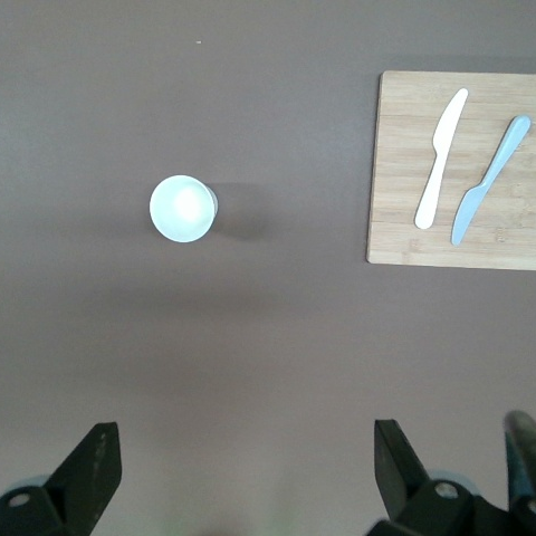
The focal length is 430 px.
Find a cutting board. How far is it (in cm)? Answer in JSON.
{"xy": [519, 231], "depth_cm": 55.1}
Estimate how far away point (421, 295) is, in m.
0.585
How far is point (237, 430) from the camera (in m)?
0.641
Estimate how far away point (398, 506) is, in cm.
12.0
